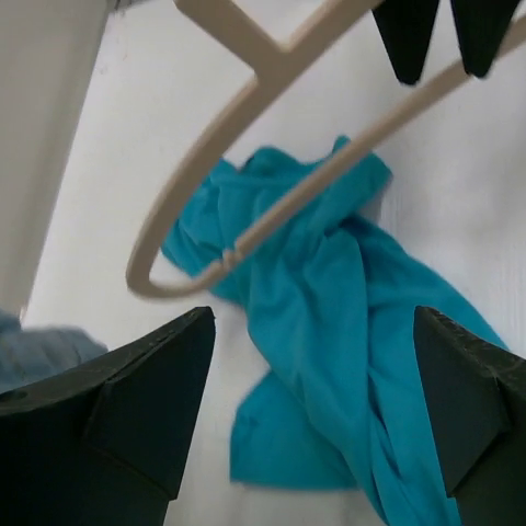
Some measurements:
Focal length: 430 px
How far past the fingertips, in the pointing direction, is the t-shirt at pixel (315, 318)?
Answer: 3.8 inches
